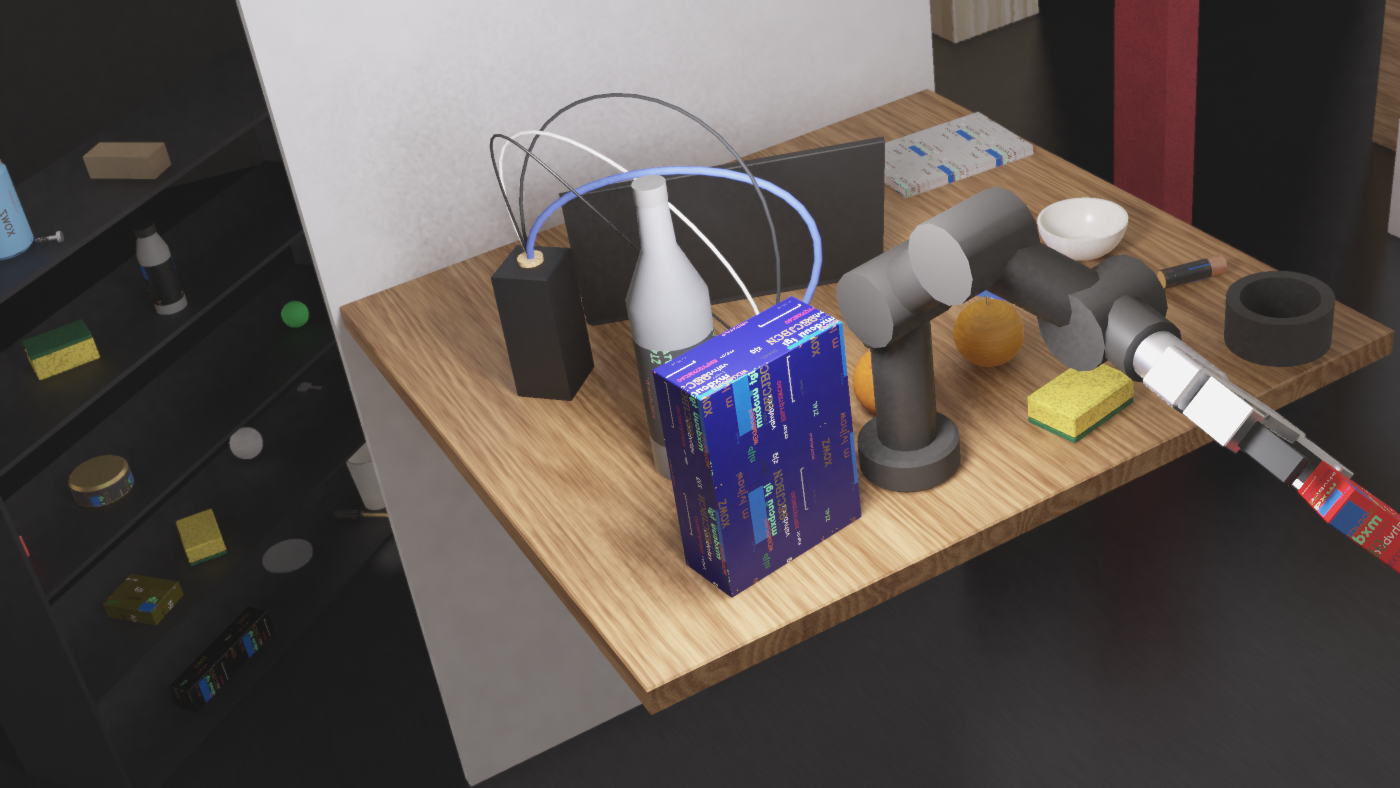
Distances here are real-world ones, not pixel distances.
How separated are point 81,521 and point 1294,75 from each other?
289.3 centimetres

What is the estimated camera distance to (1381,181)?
3.515 m

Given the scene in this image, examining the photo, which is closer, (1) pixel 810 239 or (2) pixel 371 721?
(1) pixel 810 239

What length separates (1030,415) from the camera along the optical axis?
162.7 centimetres

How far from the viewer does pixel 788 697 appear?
2.505 metres

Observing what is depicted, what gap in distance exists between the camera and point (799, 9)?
2.128 metres

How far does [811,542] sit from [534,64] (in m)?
0.753

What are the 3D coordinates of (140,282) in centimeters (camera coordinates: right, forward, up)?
(-83.4, 254.5, 16.6)

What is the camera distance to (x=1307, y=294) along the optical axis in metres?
1.690

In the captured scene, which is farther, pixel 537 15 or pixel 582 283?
pixel 537 15

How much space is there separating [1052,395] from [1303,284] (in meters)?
0.295

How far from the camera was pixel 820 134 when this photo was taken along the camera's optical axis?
7.249 ft

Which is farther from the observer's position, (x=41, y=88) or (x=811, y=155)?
(x=41, y=88)

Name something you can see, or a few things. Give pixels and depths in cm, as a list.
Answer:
- battery (1192,271): 178.8 cm
- sponge (1080,401): 160.0 cm

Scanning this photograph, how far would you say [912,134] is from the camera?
2148 millimetres

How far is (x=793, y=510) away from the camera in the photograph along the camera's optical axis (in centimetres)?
148.5

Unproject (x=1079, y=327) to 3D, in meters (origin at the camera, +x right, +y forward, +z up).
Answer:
(0.308, 1.385, 0.054)

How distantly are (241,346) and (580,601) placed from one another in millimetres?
1422
